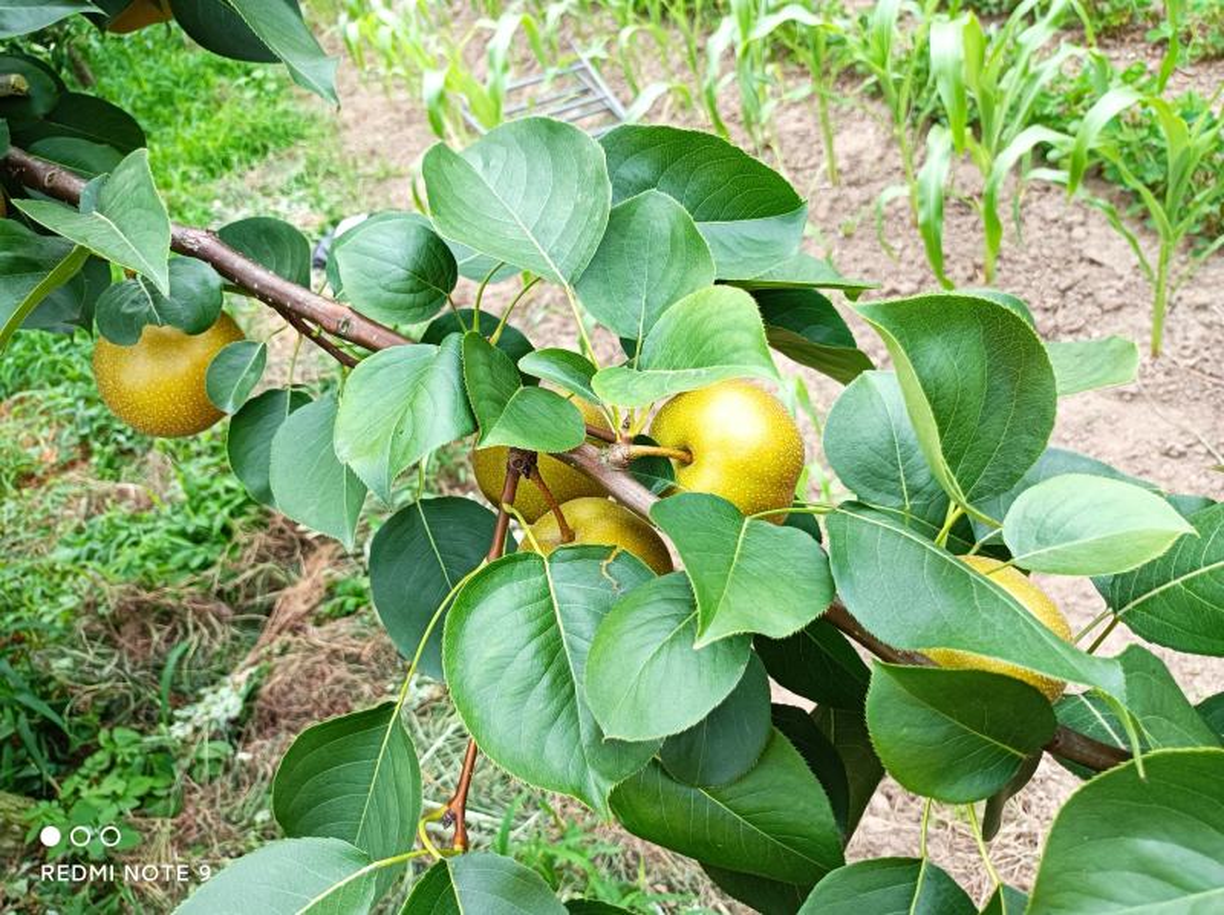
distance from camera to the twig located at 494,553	697mm
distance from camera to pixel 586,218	717mm
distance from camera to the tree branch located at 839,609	649mm
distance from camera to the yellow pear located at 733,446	668mm
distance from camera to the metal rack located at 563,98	3661mm
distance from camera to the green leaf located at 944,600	586mm
